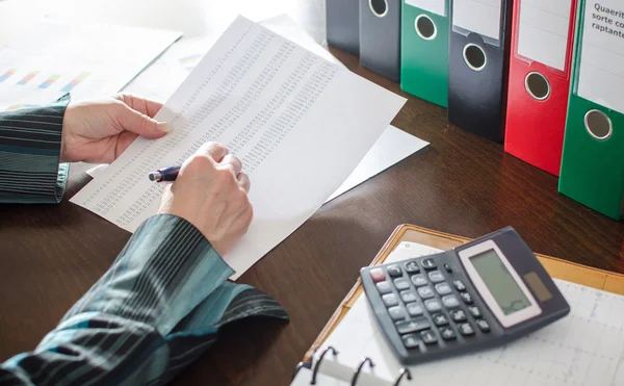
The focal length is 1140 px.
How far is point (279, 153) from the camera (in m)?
1.022
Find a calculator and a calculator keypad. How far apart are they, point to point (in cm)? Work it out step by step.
Calculator: pixel (462, 298), depth ≈ 83.1 cm
Calculator keypad: pixel (427, 303), depth ≈ 82.9 cm
Offset in the image plane ≈ 2.5 cm
Depth offset = 83.1 − 82.9 = 0.2 cm
Straight-line distance = √(offset in the image plane² + depth offset²) = √(2.5² + 0.2²) = 2.5 cm
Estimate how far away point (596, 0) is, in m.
0.869
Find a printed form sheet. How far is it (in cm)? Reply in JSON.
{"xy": [261, 129], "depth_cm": 104.2}
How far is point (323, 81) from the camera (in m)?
1.049
